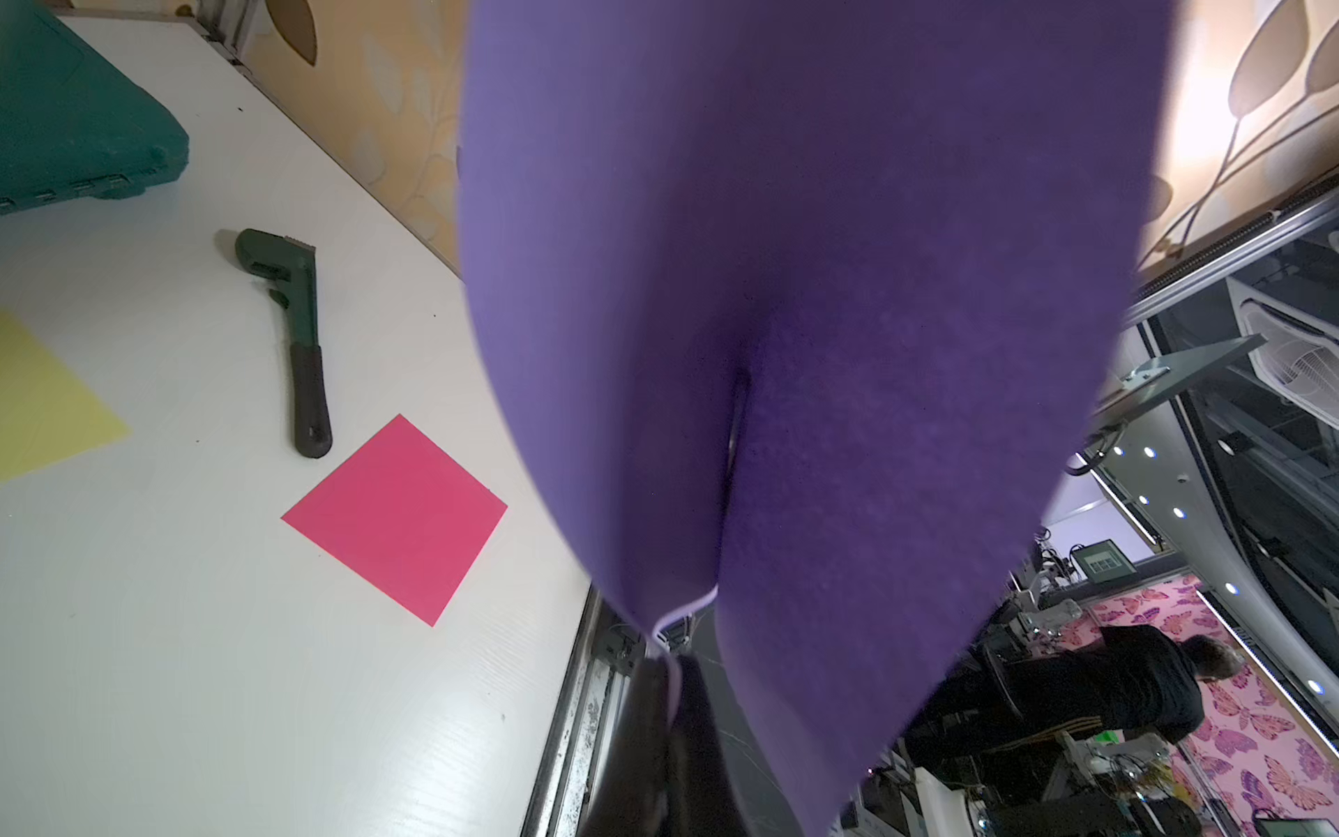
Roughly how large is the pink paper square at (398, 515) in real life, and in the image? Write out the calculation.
True size: about 13.6 cm
Opposite edges: (357, 572), (445, 453)
Size in the image = sqrt((445 - 357)^2 + (572 - 453)^2) = 148 px
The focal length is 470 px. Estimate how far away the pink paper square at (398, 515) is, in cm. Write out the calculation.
Distance from the camera = focal length * true size / size in the image = 470 * 13.6 / 148 = 43.2 cm
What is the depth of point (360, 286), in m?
0.528
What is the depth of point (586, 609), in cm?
53.5
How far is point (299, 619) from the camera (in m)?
0.343
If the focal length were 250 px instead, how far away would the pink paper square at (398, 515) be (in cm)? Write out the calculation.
Distance from the camera = focal length * true size / size in the image = 250 * 13.6 / 148 = 23.0 cm
